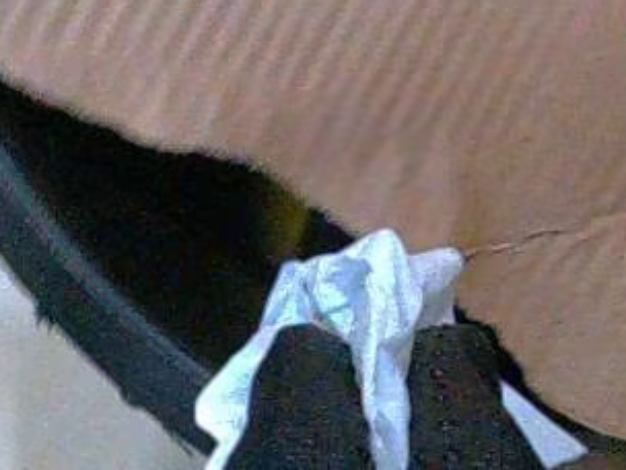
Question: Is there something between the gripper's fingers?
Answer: Yes

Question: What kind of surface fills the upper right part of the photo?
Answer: Brown, ridged, cardboard-like material

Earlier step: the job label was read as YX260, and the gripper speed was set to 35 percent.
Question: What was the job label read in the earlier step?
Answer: YX260

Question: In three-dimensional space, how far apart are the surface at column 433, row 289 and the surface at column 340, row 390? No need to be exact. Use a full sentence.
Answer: Between the surface at column 433, row 289 and the surface at column 340, row 390, the distance is 3 cm.

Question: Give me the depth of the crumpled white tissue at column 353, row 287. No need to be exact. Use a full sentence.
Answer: The distance between the lens and the crumpled white tissue at column 353, row 287 is 9 cm.

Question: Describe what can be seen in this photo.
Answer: Two dark gripper fingers hold a crumpled white piece of thin material, like tissue or paper. Behind it is a dark opening with a curved black rim on the left, and a brown, ridged cardboard-like sheet covers the upper right. A pale surface shows in the lower left corner.

